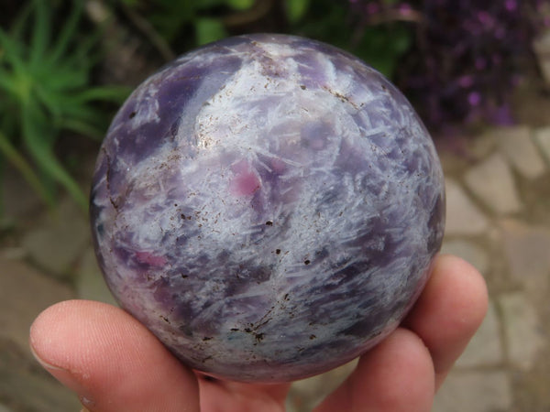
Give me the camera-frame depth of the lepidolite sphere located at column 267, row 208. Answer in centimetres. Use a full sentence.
Along the camera's viewing axis, the lepidolite sphere located at column 267, row 208 is 16.3 cm out.

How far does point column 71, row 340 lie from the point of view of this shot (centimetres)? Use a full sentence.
The range from the camera to point column 71, row 340 is 17.1 cm.

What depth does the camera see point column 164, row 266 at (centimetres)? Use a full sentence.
In camera coordinates, point column 164, row 266 has a depth of 16.7 cm.

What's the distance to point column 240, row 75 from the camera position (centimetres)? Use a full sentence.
From the lens, point column 240, row 75 is about 17.2 cm away.

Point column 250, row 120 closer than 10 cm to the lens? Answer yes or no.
no

